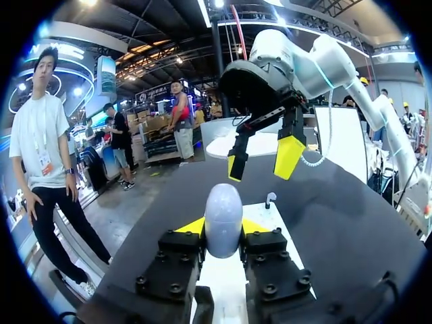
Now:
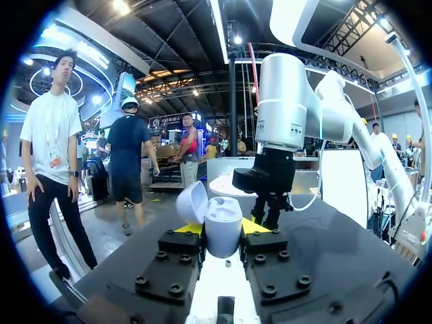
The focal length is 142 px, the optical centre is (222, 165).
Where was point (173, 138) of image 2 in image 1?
[162, 109]
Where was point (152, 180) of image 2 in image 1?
[148, 155]
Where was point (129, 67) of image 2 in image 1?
[106, 50]
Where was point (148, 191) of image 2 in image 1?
[146, 166]
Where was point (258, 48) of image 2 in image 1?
[242, 9]
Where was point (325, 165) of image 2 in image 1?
[323, 122]
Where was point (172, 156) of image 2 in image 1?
[164, 127]
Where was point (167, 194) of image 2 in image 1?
[165, 165]
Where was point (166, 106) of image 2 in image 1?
[150, 79]
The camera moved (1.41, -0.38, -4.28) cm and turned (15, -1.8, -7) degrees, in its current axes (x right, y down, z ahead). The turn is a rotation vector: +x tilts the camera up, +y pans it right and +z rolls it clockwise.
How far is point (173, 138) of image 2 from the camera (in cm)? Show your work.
Same point in image 1: (162, 109)
Lens distortion: too large to triangulate
Estimated depth: about 477.0 cm
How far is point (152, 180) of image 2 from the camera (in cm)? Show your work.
Same point in image 1: (148, 155)
Lens distortion: too large to triangulate
Estimated depth: about 317.6 cm
